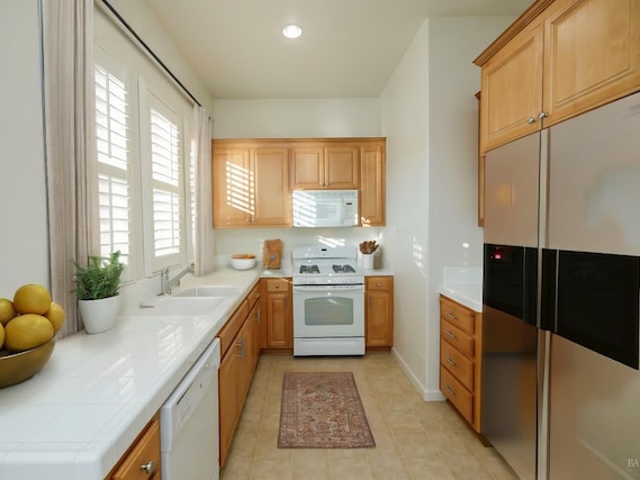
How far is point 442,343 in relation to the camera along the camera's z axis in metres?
2.42

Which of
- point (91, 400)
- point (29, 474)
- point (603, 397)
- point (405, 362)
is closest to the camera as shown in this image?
point (29, 474)

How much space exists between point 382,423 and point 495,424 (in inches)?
28.6

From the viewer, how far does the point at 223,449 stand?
1.67m

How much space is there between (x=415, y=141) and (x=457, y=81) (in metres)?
0.50

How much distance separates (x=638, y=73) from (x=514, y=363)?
1276mm

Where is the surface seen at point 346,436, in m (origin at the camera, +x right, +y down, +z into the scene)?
(0.17, 1.27, 2.09)

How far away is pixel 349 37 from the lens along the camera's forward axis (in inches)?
102

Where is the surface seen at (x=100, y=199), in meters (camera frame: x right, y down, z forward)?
(-1.14, -0.21, 1.63)

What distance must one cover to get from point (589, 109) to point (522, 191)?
0.42m

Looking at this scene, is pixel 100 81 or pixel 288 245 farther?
pixel 288 245

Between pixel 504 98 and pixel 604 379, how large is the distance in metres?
1.34

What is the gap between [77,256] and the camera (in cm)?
135

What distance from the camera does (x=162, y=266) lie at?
2.35 metres

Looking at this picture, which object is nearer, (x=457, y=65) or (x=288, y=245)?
(x=457, y=65)

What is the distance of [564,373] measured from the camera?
133 cm

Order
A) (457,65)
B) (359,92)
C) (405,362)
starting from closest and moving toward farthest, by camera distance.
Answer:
(457,65) < (405,362) < (359,92)

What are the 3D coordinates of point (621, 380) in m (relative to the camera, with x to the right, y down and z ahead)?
(0.99, 0.46, 1.10)

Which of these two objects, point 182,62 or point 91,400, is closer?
point 91,400

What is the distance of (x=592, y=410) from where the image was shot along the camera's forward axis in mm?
1207

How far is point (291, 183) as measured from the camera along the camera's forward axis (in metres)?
3.57

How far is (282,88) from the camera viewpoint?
138 inches

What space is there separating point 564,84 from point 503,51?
0.53 m
